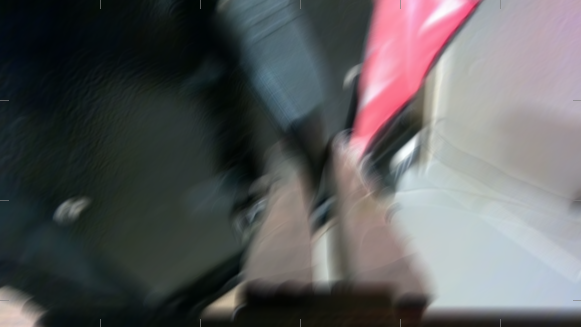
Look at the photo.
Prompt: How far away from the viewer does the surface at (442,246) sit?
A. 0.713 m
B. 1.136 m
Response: A

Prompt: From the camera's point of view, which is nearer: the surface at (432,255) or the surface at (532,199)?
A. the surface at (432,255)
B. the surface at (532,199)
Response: B

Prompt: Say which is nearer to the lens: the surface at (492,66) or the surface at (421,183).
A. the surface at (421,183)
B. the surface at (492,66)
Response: B

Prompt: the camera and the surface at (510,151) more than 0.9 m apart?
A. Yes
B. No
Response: B

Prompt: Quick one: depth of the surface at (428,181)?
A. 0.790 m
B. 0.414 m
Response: A

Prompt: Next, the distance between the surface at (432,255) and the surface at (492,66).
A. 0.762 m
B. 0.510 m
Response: B

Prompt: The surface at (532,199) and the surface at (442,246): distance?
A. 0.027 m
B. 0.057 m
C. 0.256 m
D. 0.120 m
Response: C

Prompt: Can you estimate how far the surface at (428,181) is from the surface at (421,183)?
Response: 0.018 m

